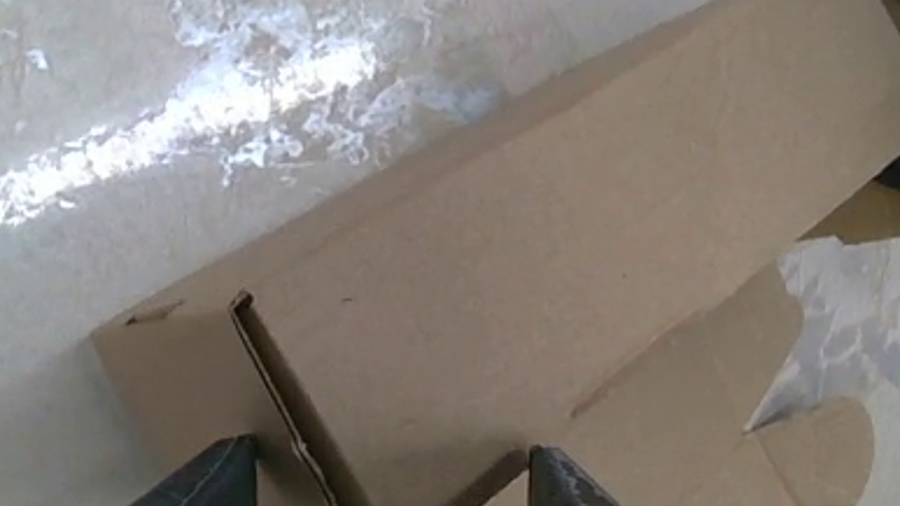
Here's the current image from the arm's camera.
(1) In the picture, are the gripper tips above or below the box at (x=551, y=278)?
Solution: below
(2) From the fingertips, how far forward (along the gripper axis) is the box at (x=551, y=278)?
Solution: 31 mm
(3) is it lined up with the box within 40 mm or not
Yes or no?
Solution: yes
